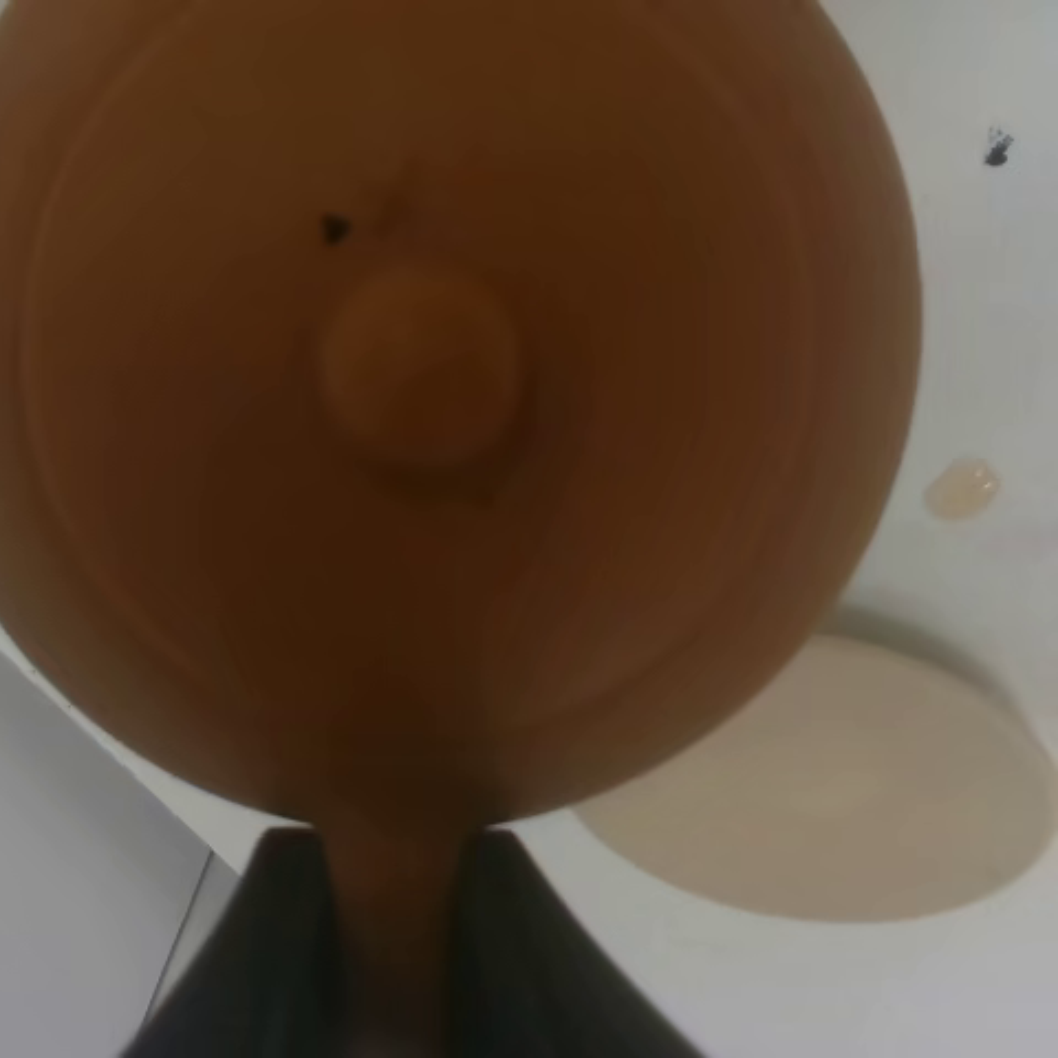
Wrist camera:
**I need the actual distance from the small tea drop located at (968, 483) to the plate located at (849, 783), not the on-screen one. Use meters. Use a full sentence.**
Measured in 3D, the distance from the small tea drop located at (968, 483) to the plate located at (849, 783) is 0.075 meters.

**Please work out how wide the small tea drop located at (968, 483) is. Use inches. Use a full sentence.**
The physical width of the small tea drop located at (968, 483) comes out to 0.5 inches.

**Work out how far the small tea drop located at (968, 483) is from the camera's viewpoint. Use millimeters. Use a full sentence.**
The small tea drop located at (968, 483) sits 222 millimeters from the camera.

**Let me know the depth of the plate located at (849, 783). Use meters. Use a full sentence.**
Looking through the camera, the plate located at (849, 783) is about 0.270 meters away.

